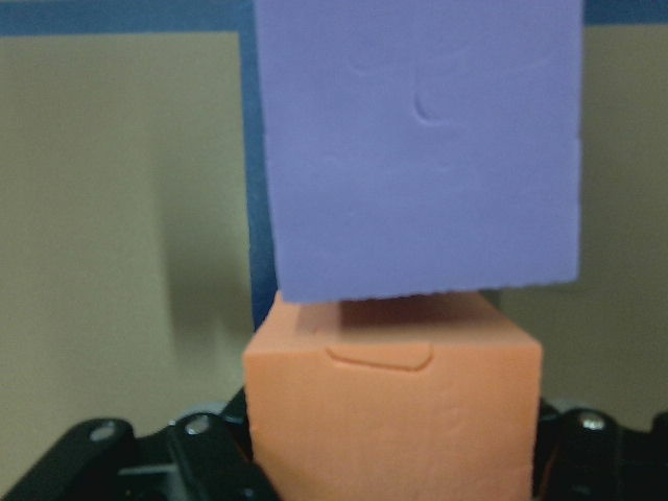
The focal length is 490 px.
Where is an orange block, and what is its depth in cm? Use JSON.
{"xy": [402, 399], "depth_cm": 10.2}
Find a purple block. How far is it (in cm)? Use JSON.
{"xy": [423, 117], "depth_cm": 8.8}
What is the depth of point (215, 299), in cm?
16.1
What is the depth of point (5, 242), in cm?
15.7
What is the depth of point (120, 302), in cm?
16.1
